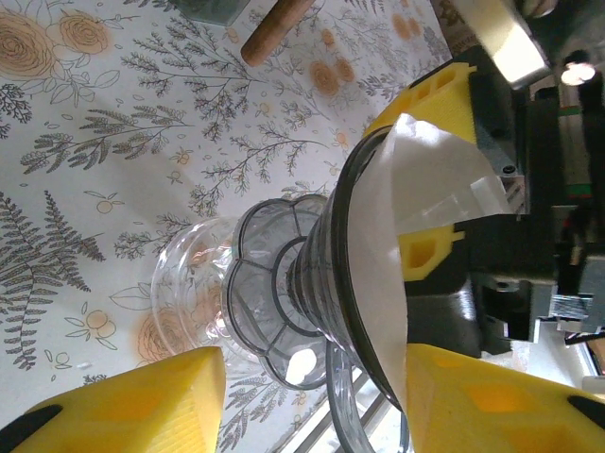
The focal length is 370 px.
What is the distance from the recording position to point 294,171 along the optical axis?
1.081 ft

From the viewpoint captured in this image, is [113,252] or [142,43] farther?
[142,43]

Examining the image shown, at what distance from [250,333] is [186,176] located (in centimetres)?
14.5

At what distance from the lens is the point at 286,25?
26.8 cm

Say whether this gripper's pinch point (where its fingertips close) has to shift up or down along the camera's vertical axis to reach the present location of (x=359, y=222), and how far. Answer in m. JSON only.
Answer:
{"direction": "up", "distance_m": 0.036}

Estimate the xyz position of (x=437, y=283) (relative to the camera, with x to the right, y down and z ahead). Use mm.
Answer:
(38, 16, 106)

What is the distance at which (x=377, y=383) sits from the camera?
98 millimetres

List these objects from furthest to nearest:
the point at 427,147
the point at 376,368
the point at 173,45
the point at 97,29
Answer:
the point at 173,45 → the point at 97,29 → the point at 427,147 → the point at 376,368

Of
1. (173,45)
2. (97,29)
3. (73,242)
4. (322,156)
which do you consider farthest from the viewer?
(322,156)

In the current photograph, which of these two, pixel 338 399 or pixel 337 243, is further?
pixel 338 399

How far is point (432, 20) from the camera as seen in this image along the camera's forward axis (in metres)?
0.592

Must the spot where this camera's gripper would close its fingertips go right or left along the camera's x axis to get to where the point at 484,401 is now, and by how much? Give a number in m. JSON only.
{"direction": "right", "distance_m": 0.032}

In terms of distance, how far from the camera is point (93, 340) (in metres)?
0.205

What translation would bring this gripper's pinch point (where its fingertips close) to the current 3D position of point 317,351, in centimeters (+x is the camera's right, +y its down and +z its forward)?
(0.4, 2.5, 8.3)

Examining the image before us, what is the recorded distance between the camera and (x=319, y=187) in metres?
0.346

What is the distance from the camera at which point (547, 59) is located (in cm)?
8.7

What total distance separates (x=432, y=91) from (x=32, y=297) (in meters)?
0.228

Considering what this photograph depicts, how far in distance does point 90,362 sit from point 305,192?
20.8 cm

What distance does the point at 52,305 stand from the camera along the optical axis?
19.7cm

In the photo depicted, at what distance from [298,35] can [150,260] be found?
272 mm

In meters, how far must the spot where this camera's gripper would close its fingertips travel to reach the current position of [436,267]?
0.046

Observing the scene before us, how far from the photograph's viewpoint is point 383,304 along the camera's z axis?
0.303 feet

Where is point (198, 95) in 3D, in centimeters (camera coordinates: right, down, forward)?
(-8.2, -10.1, 28.2)

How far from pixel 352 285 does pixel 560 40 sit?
0.075 metres

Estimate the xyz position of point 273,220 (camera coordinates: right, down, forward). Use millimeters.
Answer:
(-15, -3, 178)

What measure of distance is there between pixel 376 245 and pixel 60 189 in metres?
0.199

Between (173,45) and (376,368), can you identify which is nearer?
(376,368)
